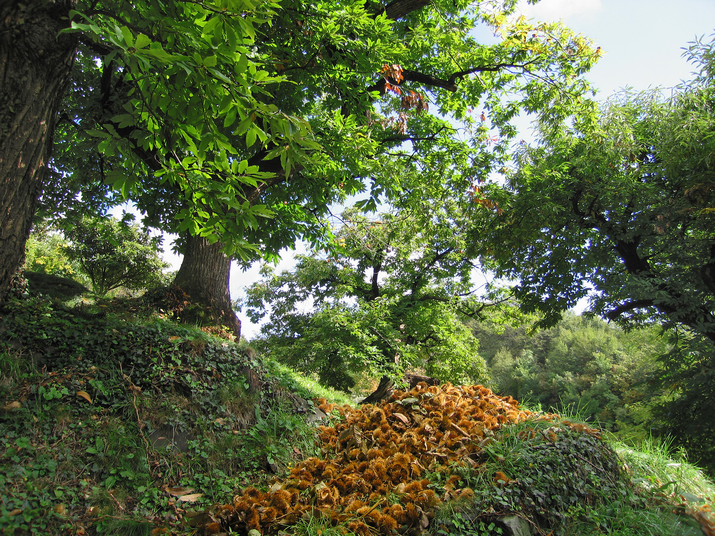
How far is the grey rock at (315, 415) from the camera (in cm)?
504.3
